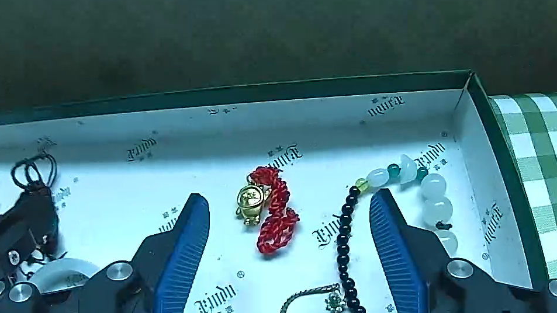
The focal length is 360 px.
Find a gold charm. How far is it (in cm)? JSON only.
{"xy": [251, 198], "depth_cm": 15.3}
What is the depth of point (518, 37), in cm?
42.3
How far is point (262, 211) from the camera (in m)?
0.154
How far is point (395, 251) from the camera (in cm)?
9.0
